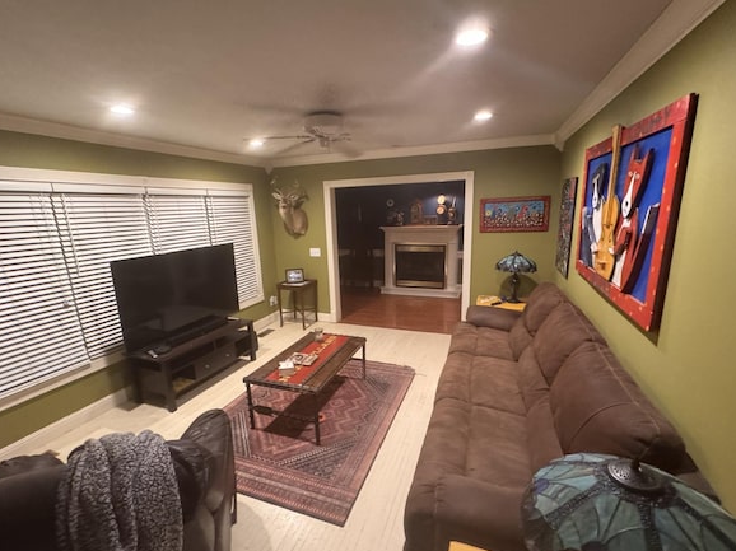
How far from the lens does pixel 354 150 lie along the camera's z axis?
4352mm

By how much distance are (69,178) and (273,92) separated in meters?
1.86

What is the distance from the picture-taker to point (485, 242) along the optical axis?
4286mm

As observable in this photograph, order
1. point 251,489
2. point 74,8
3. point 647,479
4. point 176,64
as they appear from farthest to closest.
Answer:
point 251,489
point 176,64
point 74,8
point 647,479

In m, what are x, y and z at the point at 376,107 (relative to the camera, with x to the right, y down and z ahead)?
(0.05, -1.25, 2.54)

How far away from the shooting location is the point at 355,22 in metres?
1.39

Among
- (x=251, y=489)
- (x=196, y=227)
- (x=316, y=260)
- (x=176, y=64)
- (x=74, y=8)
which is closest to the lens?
(x=74, y=8)

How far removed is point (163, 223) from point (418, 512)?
138 inches

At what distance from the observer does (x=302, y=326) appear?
16.4ft

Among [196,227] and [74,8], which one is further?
[196,227]

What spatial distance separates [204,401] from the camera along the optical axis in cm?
301

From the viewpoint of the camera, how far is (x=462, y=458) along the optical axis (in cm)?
167

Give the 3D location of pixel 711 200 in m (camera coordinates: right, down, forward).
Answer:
(1.20, -0.26, 1.22)

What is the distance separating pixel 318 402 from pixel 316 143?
8.86ft

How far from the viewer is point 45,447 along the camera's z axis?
2417 millimetres

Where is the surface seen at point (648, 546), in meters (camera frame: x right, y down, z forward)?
(0.44, 0.43, 0.53)

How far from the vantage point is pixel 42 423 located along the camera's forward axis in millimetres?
2448

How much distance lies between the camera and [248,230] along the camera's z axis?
4643 millimetres

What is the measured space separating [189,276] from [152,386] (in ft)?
3.53

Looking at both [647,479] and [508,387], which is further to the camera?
[508,387]

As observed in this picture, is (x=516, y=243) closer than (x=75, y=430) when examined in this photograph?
No

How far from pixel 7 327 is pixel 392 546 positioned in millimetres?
2909

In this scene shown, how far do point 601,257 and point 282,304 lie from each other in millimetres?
4278
